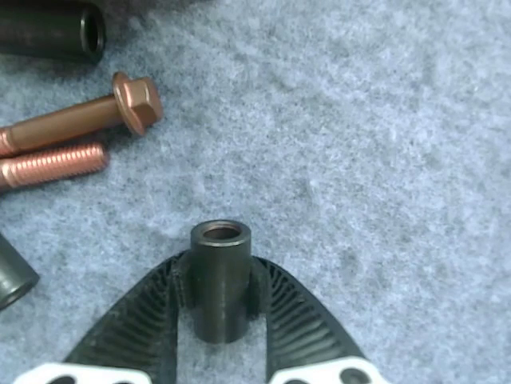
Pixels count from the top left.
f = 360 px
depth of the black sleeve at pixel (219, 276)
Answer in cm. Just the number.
10.5

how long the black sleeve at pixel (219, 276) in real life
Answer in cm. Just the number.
3.7

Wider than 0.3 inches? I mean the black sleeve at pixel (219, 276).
Yes.

